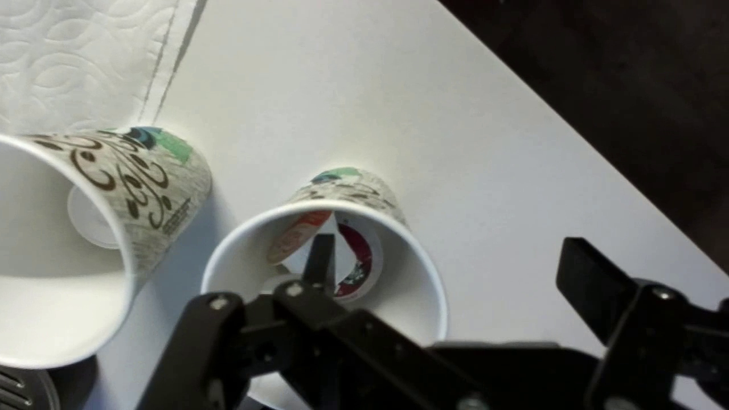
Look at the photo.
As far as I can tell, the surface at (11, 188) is 176 mm from the camera.
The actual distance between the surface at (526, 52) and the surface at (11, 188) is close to 988 mm.
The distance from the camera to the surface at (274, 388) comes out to 163 mm.
